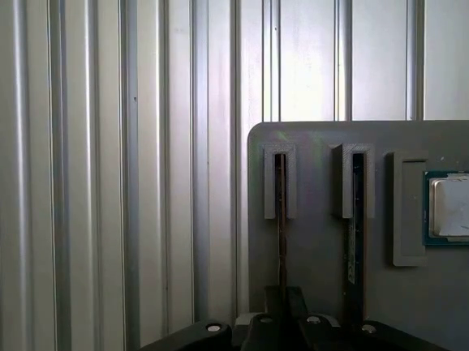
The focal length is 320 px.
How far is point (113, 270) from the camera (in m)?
0.180
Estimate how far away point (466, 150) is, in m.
0.166
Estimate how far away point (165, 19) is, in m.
0.176
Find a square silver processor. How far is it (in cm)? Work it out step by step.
Location: (460, 198)
Opposite edges: (462, 173), (462, 241)
Size in the image = 241 − 173 = 68 px
Physical size ≈ 3.3 cm
Distance = focal length × physical size / size in the image = 320 × 3.3 / 68 = 15.5 cm
